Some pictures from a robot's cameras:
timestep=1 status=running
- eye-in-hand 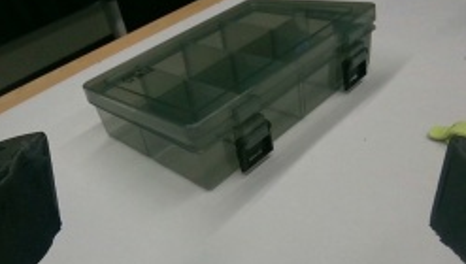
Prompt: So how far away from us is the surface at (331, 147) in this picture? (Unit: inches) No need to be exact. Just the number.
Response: 11

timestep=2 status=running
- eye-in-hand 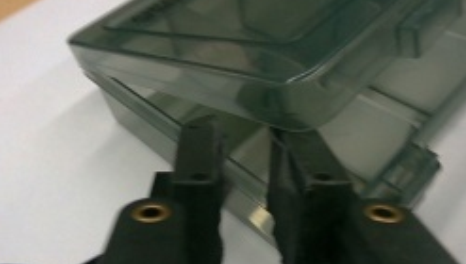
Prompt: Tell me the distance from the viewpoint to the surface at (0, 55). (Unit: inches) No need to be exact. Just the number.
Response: 10

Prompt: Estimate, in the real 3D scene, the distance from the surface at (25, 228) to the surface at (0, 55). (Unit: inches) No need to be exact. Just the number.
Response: 5

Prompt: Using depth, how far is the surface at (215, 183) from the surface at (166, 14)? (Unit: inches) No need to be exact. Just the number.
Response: 5

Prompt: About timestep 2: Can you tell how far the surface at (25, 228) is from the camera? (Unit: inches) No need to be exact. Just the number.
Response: 7

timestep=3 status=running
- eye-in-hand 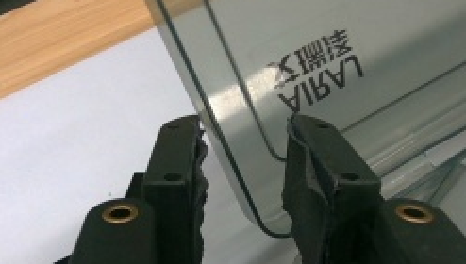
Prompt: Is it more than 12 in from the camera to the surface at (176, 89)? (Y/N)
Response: N.

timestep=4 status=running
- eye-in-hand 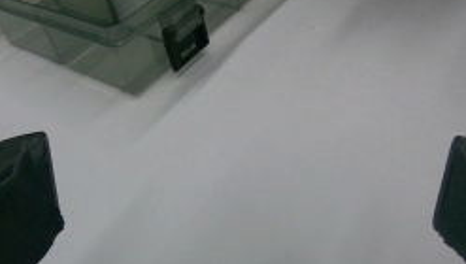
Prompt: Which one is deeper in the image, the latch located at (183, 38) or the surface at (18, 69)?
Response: surface at (18, 69)

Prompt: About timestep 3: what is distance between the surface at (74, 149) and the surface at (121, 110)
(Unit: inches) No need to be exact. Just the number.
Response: 1

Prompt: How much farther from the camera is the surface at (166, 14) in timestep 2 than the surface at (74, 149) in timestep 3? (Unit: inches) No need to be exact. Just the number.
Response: 1

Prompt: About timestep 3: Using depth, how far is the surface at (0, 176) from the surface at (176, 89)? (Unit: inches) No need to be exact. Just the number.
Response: 3

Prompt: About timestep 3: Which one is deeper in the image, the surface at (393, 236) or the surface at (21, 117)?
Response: surface at (21, 117)

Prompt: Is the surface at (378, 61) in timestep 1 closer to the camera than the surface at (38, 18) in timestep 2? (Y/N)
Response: N.

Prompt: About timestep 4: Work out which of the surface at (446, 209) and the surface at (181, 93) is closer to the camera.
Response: surface at (446, 209)

